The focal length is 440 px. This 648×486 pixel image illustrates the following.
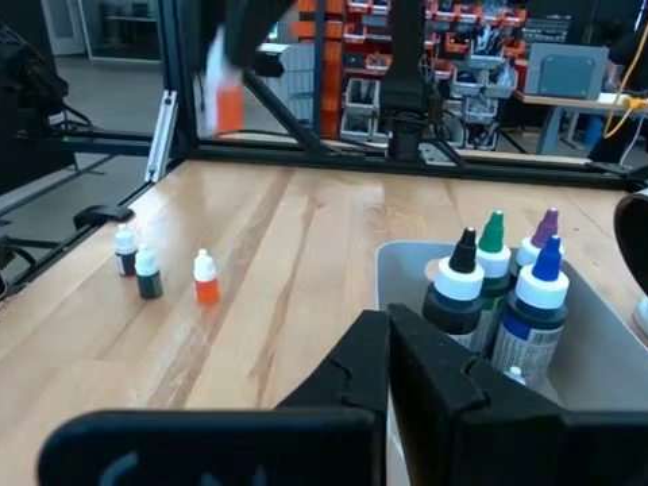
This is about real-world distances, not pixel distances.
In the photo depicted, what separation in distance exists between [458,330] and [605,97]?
2220mm

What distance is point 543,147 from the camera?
7.801 feet

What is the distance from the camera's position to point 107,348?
326mm

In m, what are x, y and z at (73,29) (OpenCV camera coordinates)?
(-2.371, -2.029, 4.295)

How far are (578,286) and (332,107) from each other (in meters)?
2.237

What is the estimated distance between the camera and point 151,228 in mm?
500

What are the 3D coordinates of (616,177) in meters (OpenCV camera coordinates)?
(0.464, -0.104, 0.676)

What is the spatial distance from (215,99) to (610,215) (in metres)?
0.574

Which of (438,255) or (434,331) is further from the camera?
(438,255)

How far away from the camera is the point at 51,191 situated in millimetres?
2690

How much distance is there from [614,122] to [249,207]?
6.693ft

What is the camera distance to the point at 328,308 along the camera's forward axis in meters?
0.379

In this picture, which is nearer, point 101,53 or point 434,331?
point 434,331

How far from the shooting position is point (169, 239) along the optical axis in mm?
478

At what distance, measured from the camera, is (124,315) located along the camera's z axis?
36.2 centimetres

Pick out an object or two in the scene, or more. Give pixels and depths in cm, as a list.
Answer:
- tray (596,338): 26.0 cm

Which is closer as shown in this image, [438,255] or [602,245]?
[438,255]

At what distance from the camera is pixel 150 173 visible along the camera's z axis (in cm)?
64.1
